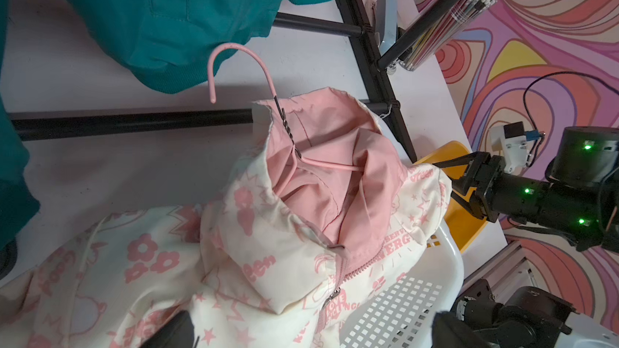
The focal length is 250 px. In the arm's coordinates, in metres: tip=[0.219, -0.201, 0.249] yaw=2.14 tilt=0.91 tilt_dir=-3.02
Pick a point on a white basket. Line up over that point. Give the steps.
White basket: pixel (386, 334)
Spot straight below the gripper: (251, 304)
Gap right in the picture ≈ 0.209 m
Gap up in the picture ≈ -0.053 m
Picture right, in the arm's axes = (cos(yaw), sin(yaw)) = (cos(2.14), sin(2.14)) = (-0.539, 0.842)
Picture up, in the arm's axes = (-sin(yaw), cos(yaw)) = (-0.842, -0.539)
Move = gap right × picture right + gap up × picture up = 0.209 × (-0.539, 0.842) + (-0.053) × (-0.842, -0.539) = (-0.068, 0.205) m
Goal = tip + move = (0.219, -0.201) + (-0.068, 0.205) = (0.151, 0.004) m
Distance to move = √((-0.068)² + 0.205²) = 0.216 m
Lined up to begin with (within 0.02 m)? 0.216 ≥ 0.02, so no
